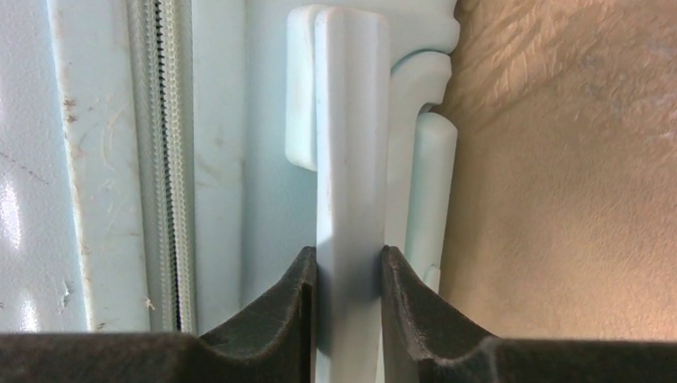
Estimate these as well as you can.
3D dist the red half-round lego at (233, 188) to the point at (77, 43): Not found.
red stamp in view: 0.
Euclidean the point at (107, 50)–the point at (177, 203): 4.5 centimeters.
